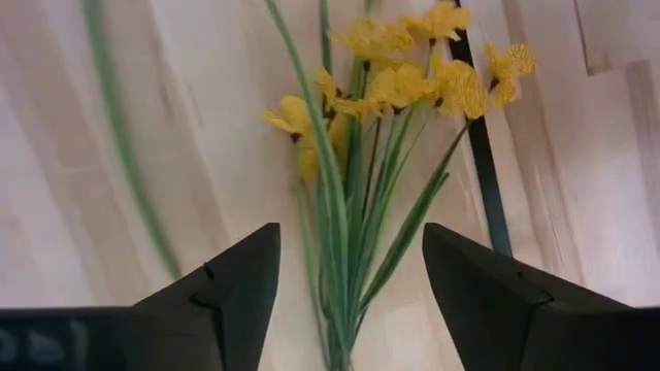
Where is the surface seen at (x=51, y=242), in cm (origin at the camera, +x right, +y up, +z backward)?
(-13.5, -2.9, -16.2)

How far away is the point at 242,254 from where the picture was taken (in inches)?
3.16

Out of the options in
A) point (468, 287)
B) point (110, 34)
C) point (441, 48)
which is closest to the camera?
point (468, 287)

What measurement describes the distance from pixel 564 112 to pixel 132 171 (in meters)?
0.238

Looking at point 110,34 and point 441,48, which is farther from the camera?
point 441,48

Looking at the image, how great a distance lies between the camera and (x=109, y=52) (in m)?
0.156

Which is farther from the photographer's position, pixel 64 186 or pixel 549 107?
pixel 549 107

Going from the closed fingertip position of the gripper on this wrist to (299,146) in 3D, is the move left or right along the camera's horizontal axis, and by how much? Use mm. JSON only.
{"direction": "left", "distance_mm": 25}

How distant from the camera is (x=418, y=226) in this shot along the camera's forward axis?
185mm

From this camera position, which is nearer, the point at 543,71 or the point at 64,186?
the point at 64,186

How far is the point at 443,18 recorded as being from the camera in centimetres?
17.5

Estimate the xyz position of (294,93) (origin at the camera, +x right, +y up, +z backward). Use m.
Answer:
(-0.017, 0.046, -0.171)

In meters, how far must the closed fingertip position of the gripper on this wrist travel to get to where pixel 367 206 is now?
0.070

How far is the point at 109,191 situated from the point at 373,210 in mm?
132

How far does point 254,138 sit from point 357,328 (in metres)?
0.115

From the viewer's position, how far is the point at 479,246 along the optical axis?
0.287 ft

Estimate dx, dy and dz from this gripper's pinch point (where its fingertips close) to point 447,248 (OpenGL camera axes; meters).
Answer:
(0.021, 0.001, 0.020)

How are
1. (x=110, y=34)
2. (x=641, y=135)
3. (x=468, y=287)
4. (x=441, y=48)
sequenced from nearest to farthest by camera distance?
(x=468, y=287), (x=110, y=34), (x=441, y=48), (x=641, y=135)

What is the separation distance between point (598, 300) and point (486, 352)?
0.025 m

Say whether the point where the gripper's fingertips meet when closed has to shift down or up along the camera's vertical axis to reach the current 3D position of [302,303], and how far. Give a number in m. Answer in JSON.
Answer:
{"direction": "down", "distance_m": 0.046}

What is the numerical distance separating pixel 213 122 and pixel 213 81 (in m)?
0.019

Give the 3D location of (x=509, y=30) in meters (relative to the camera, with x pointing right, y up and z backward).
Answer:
(0.101, 0.085, -0.186)

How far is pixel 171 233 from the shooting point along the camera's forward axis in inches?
6.61

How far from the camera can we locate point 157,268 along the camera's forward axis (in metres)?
0.169

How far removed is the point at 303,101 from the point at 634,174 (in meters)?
0.207

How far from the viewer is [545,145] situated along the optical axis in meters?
0.195

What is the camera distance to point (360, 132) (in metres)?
0.173
